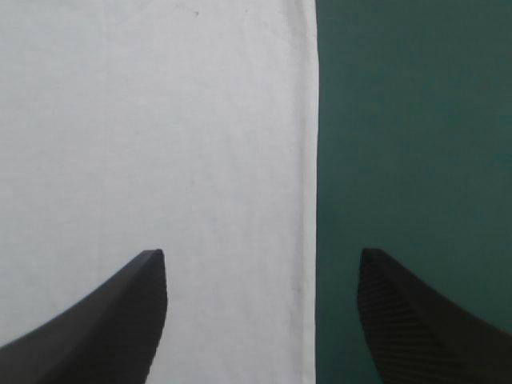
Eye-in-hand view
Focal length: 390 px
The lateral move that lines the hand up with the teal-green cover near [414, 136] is 0.11 metres right.
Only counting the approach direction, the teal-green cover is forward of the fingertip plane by 0.18 metres.
